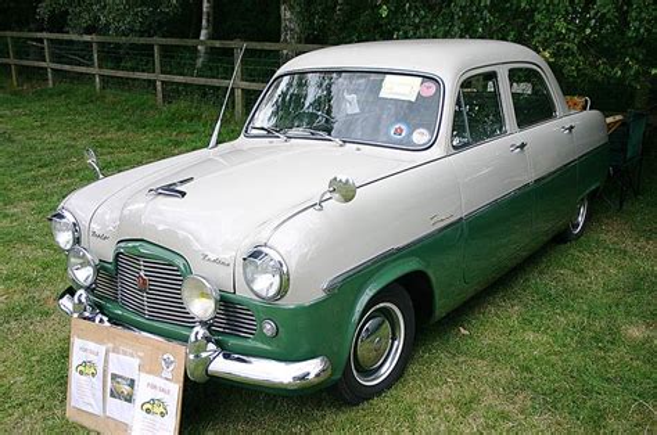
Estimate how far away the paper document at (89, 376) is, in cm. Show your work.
Opposite edges: (88, 341), (85, 411)
Actual size ≈ 31.9 cm
Size in the image = √((88 − 85)² + (411 − 341)²) = 70 px
Focal length ≈ 660 px
Distance from the camera = focal length × actual size / size in the image = 660 × 31.9 / 70 = 300.8 cm
